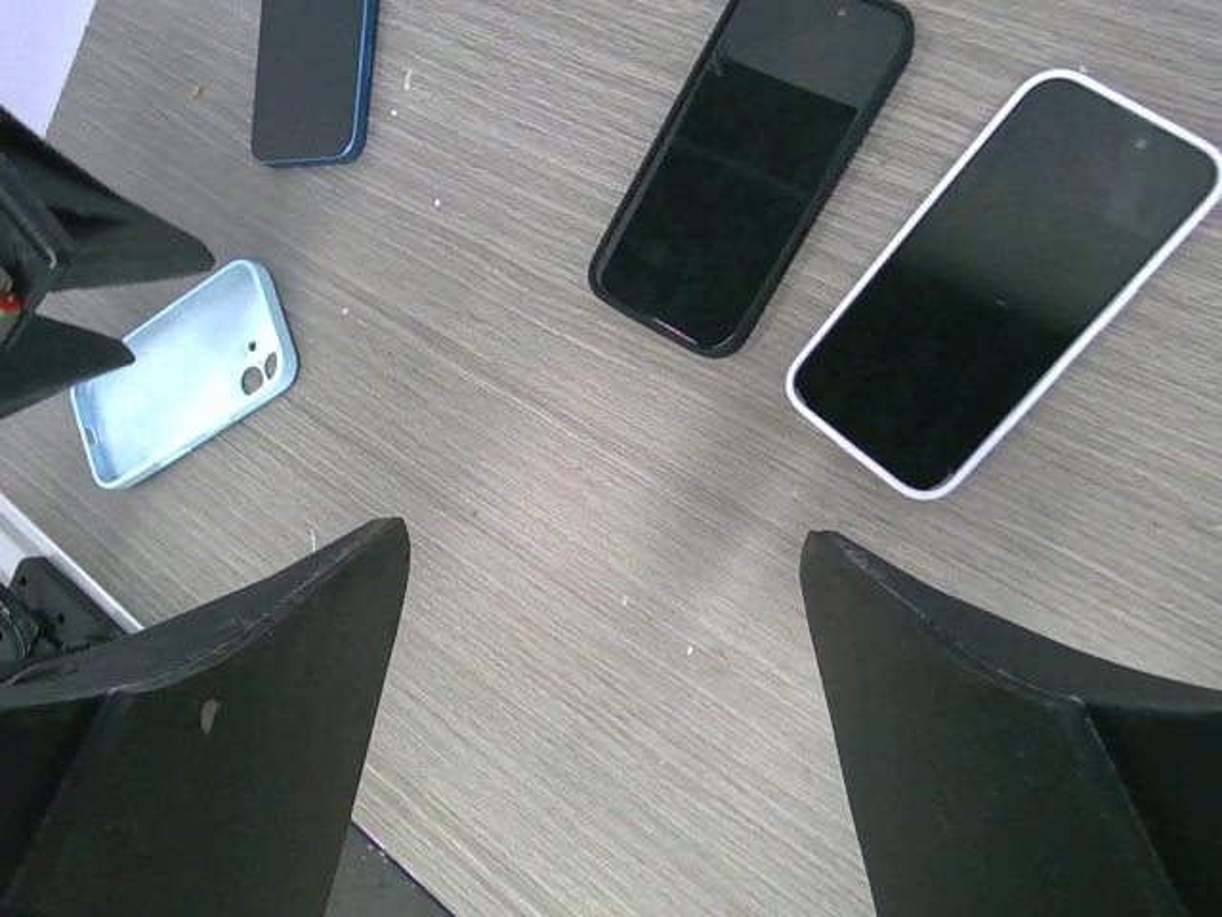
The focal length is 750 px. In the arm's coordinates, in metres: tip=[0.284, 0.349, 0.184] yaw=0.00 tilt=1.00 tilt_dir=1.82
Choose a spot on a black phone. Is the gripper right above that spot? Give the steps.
Black phone: pixel (791, 81)
Going straight down, the gripper lands at: (754, 534)
Gap right in the picture ≈ 0.020 m
Gap up in the picture ≈ 0.178 m
Picture right, in the arm's axes = (cos(yaw), sin(yaw)) = (cos(0.00), sin(0.00)) = (1.000, 0.000)
Picture up, in the arm's axes = (-sin(yaw), cos(yaw)) = (0.000, 1.000)
Move = gap right · picture right + gap up · picture up = 0.020 · (1.000, 0.000) + 0.178 · (0.000, 1.000) = (0.020, 0.178) m
New position = tip + move = (0.284, 0.349) + (0.020, 0.178) = (0.304, 0.527) m
Distance to move = √(0.020² + 0.178²) = 0.179 m
Lined up (within 0.02 m)? 0.179 ≥ 0.02, so no
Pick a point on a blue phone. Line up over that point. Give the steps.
Blue phone: pixel (316, 42)
Going straight down, the gripper lands at: (754, 534)
Gap right in the picture ≈ -0.217 m
Gap up in the picture ≈ 0.246 m
Picture right, in the arm's axes = (cos(yaw), sin(yaw)) = (cos(0.00), sin(0.00)) = (1.000, 0.000)
Picture up, in the arm's axes = (-sin(yaw), cos(yaw)) = (0.000, 1.000)
Move = gap right · picture right + gap up · picture up = -0.217 · (1.000, 0.000) + 0.246 · (0.000, 1.000) = (-0.217, 0.246) m
New position = tip + move = (0.284, 0.349) + (-0.217, 0.246) = (0.067, 0.595) m
Distance to move = √((-0.217)² + 0.246²) = 0.328 m
Lined up already (within 0.02 m)? 0.328 ≥ 0.02, so no
